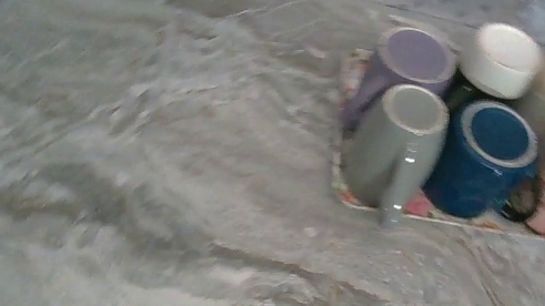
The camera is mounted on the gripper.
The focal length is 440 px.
the grey mug real width	7.6 cm
the grey mug real-world length	11.7 cm
distance camera to the grey mug	35.3 cm
